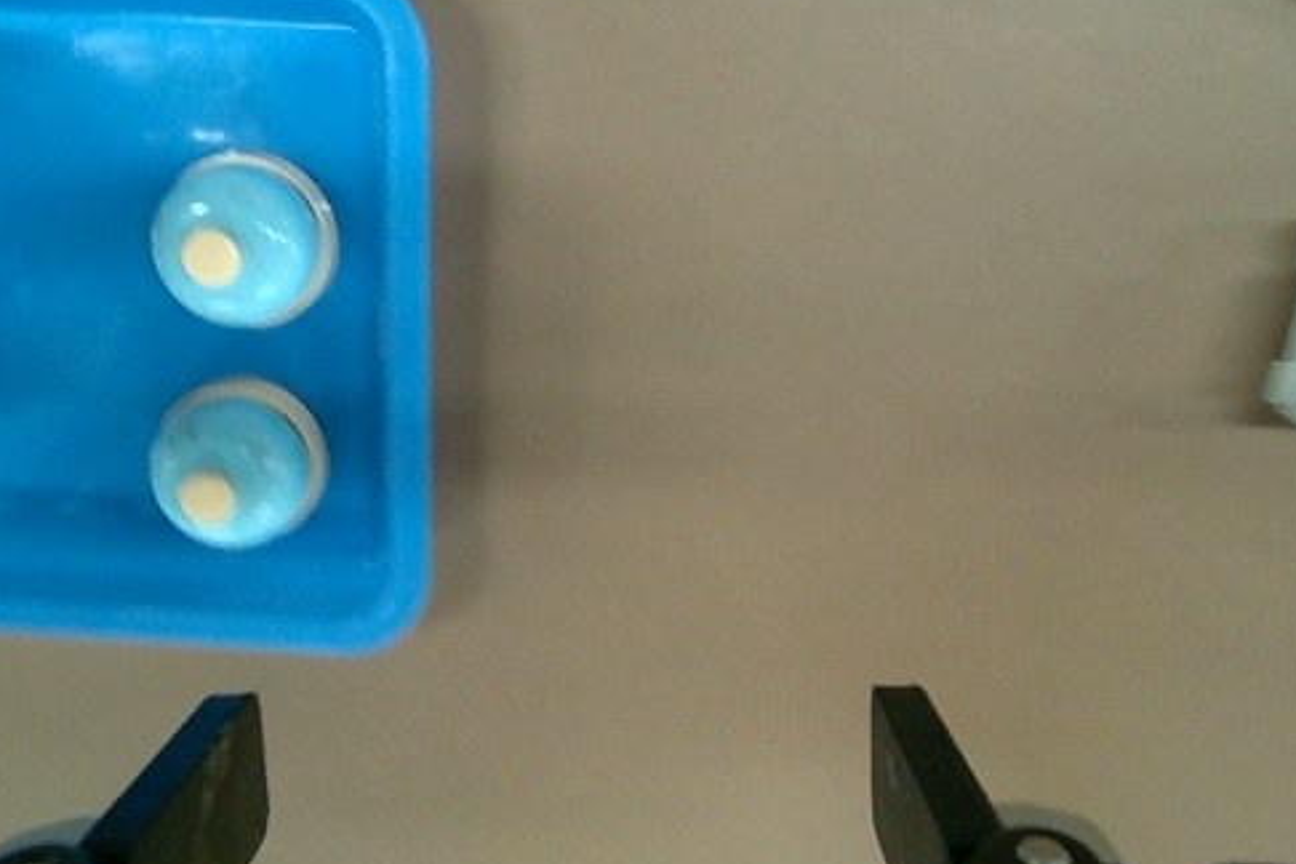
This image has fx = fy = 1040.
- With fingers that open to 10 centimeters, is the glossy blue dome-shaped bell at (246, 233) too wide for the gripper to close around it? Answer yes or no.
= no
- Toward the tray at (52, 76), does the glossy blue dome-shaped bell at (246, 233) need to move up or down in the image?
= up
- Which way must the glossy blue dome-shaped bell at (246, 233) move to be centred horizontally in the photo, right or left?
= right
